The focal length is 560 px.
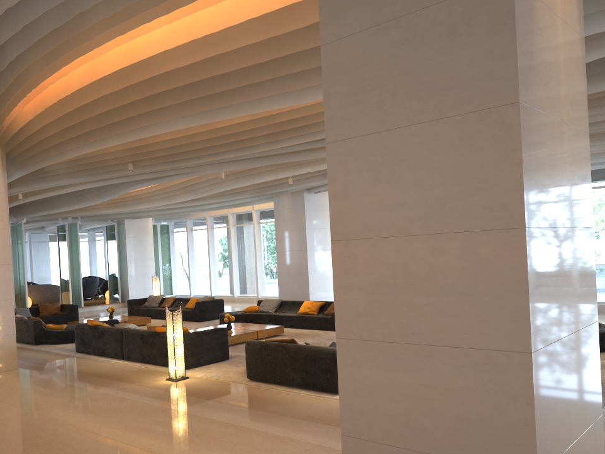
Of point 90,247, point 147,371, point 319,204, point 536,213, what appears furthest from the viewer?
point 90,247

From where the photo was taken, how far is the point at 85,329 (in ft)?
36.3

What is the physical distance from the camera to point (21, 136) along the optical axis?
358 inches

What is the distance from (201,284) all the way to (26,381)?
48.0ft

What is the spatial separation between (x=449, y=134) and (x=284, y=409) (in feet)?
14.4

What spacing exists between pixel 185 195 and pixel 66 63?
394 inches

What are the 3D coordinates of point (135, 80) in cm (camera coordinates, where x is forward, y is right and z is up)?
(648, -189, 166)

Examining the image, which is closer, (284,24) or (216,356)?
(284,24)

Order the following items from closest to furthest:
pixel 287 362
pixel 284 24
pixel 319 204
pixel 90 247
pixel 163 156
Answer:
pixel 284 24 → pixel 287 362 → pixel 163 156 → pixel 319 204 → pixel 90 247

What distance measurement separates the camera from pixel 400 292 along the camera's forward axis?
323cm

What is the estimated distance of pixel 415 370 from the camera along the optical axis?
3157 mm

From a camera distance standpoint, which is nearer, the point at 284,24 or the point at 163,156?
the point at 284,24

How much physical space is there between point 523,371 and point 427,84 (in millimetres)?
1613

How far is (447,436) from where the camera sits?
302 centimetres

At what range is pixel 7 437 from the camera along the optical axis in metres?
5.95

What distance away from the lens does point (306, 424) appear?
577cm

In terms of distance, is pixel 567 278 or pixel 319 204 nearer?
pixel 567 278

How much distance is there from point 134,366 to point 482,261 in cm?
800

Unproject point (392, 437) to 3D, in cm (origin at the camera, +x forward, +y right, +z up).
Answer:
(326, 54, -126)

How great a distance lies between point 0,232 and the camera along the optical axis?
998cm

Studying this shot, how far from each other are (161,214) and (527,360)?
65.9 ft

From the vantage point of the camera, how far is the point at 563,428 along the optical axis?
9.87 ft

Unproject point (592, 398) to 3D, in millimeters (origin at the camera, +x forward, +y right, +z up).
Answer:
(3460, 1853, -1093)
